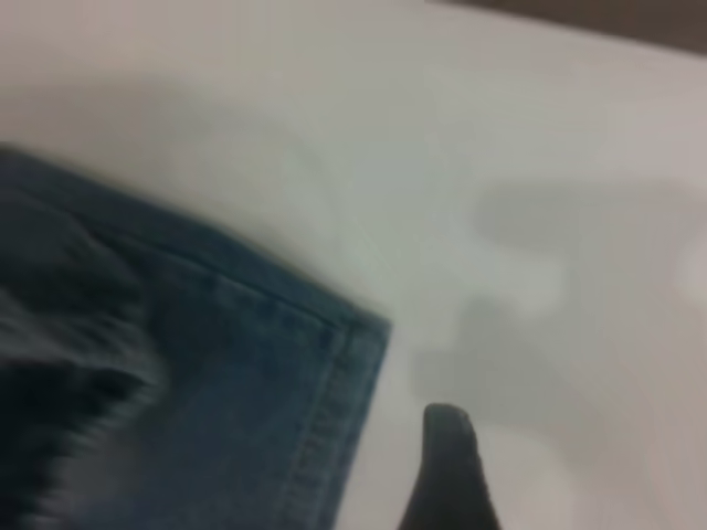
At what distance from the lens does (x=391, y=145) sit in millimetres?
352

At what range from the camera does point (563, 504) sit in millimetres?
343

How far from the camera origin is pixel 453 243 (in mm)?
349

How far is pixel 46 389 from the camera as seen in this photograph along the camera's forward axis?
1.128 ft

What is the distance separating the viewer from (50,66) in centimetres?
37.1

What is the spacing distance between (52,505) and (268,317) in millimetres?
145

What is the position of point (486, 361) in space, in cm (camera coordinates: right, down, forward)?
(7.1, 4.7, 34.7)

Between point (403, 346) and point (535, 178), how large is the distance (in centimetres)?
10.9

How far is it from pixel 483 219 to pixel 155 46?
198 mm

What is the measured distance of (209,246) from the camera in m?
0.360

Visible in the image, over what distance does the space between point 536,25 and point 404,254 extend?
13.4 cm

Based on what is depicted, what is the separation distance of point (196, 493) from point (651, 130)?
0.295m

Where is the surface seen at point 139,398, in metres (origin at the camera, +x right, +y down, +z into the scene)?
(-0.107, 0.065, 0.348)

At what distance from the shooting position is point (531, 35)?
0.345 meters

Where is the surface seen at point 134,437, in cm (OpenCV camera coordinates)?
(-10.9, 8.6, 34.7)

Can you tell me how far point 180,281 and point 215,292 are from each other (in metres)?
0.020

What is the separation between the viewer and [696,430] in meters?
0.336

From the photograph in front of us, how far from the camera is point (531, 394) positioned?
34.4 cm
